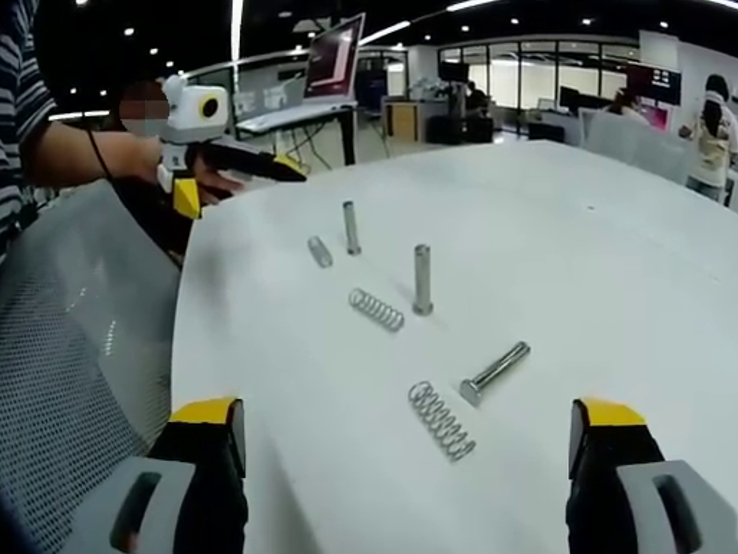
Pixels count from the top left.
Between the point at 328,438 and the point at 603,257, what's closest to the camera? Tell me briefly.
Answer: The point at 328,438 is nearer the lens.
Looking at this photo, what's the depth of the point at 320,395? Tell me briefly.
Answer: Estimated at 18.6 centimeters.
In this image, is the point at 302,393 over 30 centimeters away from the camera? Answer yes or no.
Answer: no
